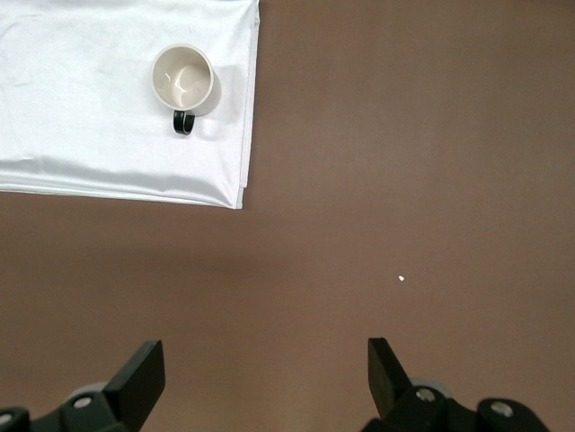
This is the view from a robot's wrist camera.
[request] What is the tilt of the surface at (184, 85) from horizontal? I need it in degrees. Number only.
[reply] 0
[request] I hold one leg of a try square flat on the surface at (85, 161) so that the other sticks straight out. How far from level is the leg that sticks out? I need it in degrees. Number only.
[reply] 87
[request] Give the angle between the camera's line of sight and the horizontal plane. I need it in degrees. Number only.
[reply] 84
